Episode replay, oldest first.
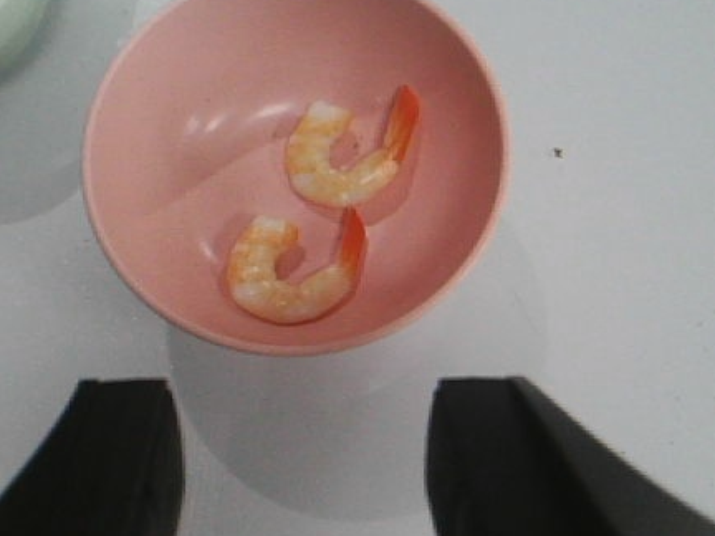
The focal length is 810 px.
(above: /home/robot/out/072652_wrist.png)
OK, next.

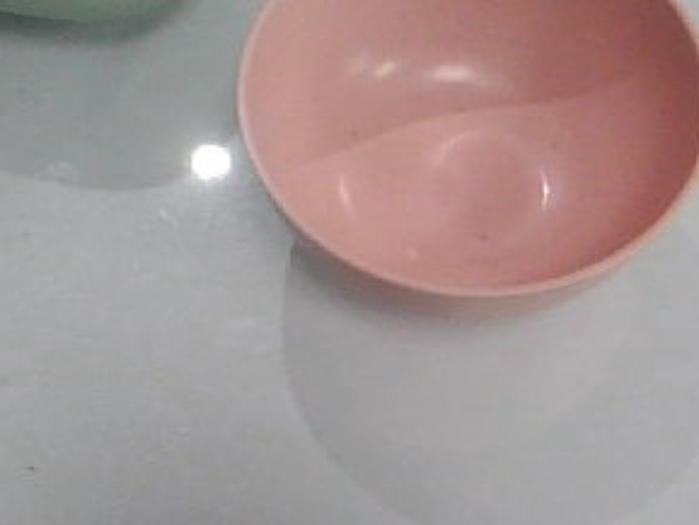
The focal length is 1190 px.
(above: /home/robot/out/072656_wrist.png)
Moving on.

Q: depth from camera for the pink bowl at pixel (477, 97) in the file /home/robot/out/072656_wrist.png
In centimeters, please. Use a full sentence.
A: The pink bowl at pixel (477, 97) in the file /home/robot/out/072656_wrist.png sits 39.4 cm from the camera.
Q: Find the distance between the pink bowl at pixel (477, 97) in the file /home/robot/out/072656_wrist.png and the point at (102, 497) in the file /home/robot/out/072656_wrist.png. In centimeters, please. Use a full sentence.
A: As the crow flies, the pink bowl at pixel (477, 97) in the file /home/robot/out/072656_wrist.png to the point at (102, 497) in the file /home/robot/out/072656_wrist.png is 17.4 cm.
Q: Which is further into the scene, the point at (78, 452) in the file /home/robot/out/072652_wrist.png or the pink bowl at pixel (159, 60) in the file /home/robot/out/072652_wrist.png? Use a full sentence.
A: Of the point at (78, 452) in the file /home/robot/out/072652_wrist.png and the pink bowl at pixel (159, 60) in the file /home/robot/out/072652_wrist.png, the camera is farther from the pink bowl at pixel (159, 60) in the file /home/robot/out/072652_wrist.png.
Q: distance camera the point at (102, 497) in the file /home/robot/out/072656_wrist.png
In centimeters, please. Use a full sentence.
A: Along the camera's viewing axis, the point at (102, 497) in the file /home/robot/out/072656_wrist.png is 34.6 cm out.
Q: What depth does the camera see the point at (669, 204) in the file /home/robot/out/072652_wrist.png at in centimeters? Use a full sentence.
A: The z-distance from the camera to the point at (669, 204) in the file /home/robot/out/072652_wrist.png is 31.6 cm.
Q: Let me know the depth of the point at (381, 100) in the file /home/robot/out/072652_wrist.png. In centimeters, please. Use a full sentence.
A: The photo places the point at (381, 100) in the file /home/robot/out/072652_wrist.png at a depth of 30.3 cm.
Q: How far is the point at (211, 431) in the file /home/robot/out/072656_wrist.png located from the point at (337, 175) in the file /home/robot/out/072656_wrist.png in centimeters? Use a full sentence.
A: The vector from the point at (211, 431) in the file /home/robot/out/072656_wrist.png to the point at (337, 175) in the file /home/robot/out/072656_wrist.png has a length of 8.9 cm.
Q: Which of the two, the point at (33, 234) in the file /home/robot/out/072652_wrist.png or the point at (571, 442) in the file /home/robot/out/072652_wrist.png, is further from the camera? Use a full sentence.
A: Of the two, the point at (33, 234) in the file /home/robot/out/072652_wrist.png and the point at (571, 442) in the file /home/robot/out/072652_wrist.png, the farther is the point at (33, 234) in the file /home/robot/out/072652_wrist.png.
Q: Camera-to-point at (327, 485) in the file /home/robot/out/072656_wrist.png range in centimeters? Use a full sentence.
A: The depth of the point at (327, 485) in the file /home/robot/out/072656_wrist.png is 34.8 cm.
